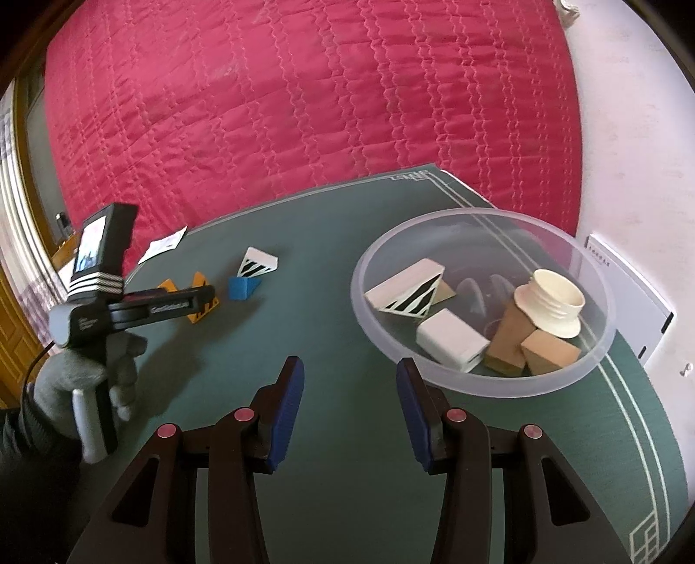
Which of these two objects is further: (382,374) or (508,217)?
(508,217)

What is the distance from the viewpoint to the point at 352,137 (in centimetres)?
52.2

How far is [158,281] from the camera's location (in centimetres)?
41.3

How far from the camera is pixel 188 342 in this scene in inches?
10.03

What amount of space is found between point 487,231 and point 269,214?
411 mm

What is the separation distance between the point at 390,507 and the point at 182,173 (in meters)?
0.75

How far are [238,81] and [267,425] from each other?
657 mm

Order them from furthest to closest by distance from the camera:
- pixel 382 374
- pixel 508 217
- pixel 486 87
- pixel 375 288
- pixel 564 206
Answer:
pixel 564 206
pixel 486 87
pixel 508 217
pixel 375 288
pixel 382 374

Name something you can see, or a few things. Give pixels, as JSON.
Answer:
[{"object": "clear bowl", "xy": [575, 375]}]

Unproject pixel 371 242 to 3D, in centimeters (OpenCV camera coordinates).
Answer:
(2.9, -6.5, 33.1)

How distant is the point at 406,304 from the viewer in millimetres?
186

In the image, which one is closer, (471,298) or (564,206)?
(471,298)

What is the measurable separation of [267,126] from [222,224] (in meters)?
0.25

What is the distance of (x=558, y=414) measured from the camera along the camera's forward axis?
11.9 centimetres

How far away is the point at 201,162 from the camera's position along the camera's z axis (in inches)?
20.79

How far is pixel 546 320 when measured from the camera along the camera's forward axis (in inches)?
6.00

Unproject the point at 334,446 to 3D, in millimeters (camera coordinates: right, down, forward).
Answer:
(-8, 94, 147)

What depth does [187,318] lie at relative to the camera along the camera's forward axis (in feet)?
0.96
